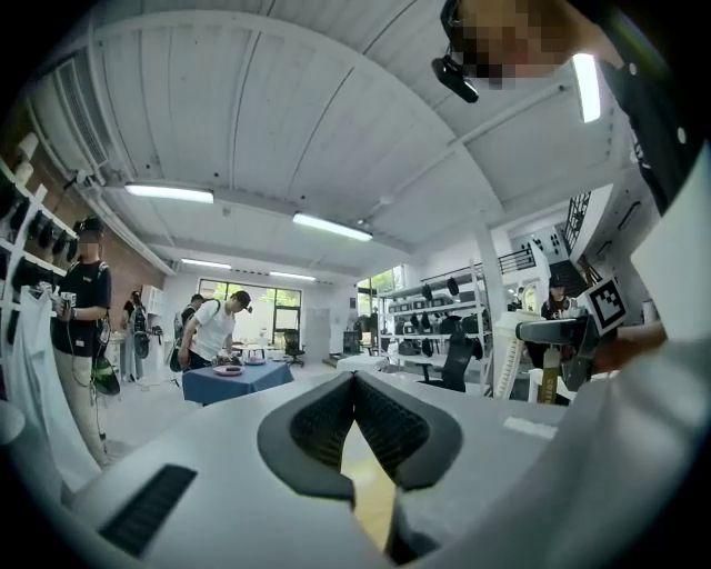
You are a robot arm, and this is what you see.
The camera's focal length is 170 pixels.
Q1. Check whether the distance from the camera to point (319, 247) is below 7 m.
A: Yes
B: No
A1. A

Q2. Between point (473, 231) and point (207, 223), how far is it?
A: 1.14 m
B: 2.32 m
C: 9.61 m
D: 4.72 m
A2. D

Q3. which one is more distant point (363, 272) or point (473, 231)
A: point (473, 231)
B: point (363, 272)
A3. B

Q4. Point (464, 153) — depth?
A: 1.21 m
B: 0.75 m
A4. A

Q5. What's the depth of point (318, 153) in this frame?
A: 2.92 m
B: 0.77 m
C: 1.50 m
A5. C

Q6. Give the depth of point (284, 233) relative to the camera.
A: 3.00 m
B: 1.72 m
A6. A

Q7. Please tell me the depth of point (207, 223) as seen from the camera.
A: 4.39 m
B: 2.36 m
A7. B

